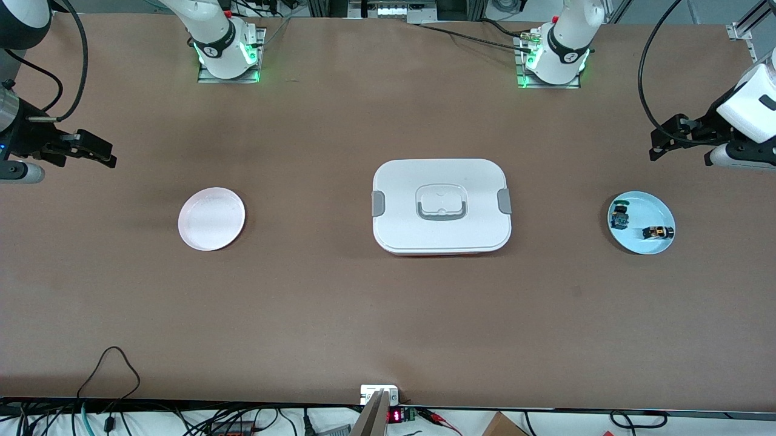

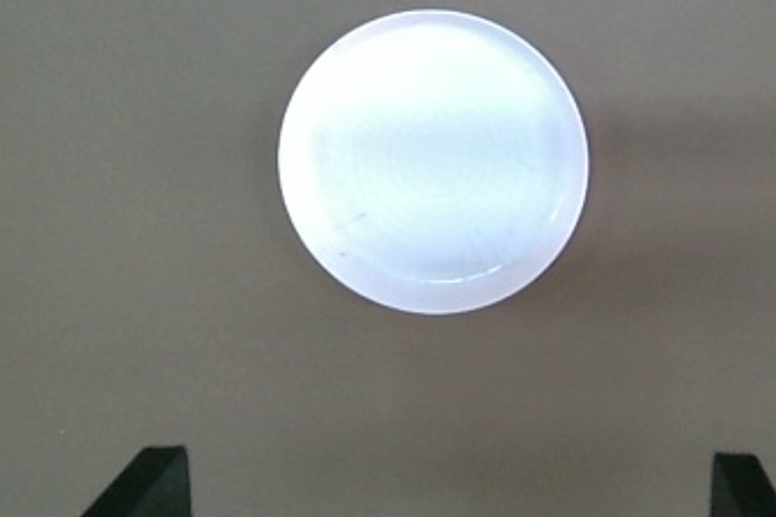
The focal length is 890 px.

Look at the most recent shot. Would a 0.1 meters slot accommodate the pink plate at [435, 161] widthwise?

no

